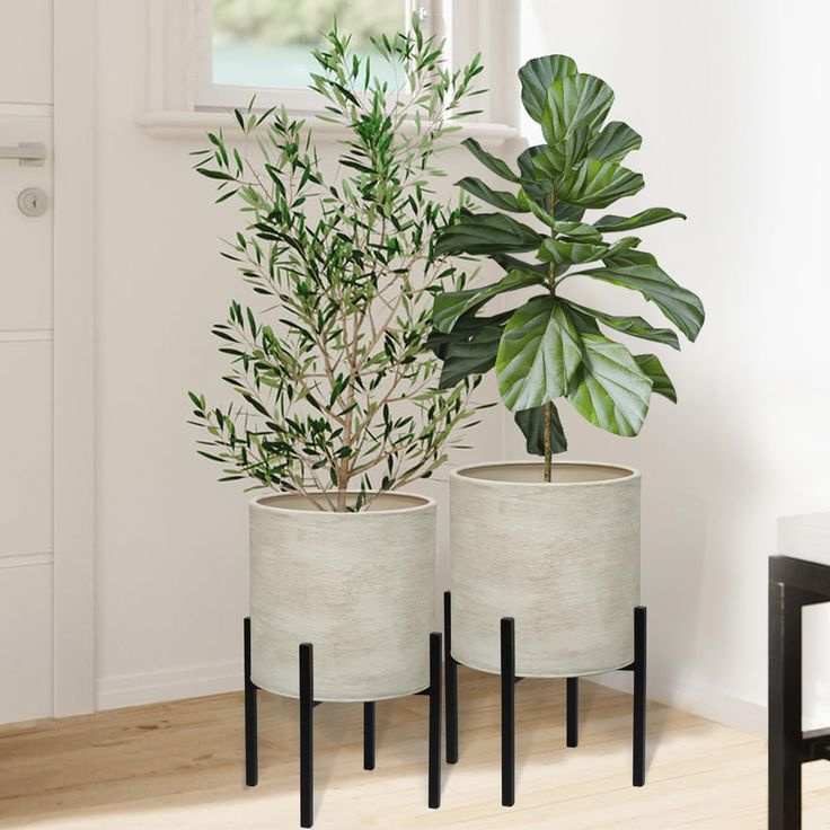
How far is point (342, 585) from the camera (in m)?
1.991
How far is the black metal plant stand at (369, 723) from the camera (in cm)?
204.7
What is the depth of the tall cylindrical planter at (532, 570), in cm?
207.0
